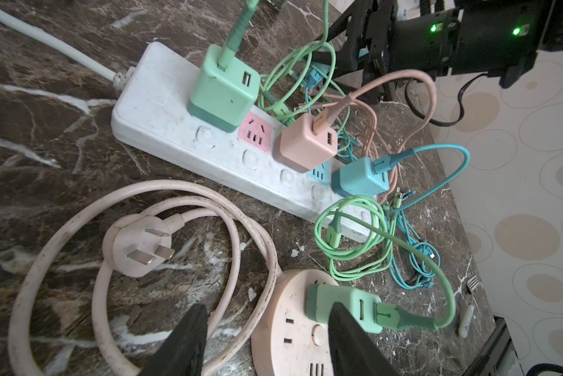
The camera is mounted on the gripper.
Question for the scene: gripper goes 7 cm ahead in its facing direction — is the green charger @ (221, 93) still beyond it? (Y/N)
Y
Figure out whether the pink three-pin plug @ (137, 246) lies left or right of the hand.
Left
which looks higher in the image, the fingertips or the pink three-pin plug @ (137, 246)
The pink three-pin plug @ (137, 246)
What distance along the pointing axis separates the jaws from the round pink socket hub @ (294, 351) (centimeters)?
3.6 cm
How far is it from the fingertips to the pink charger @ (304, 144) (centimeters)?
12.8 cm
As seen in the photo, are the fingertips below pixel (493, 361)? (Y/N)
N
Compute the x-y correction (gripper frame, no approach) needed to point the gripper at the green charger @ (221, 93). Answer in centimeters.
Left: 2.9 cm / up: 7.8 cm
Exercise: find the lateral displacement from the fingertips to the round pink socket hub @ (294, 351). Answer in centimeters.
Right: 2.3 cm
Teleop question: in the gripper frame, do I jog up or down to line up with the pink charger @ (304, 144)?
Up
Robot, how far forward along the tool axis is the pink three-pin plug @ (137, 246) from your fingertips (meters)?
0.045 m
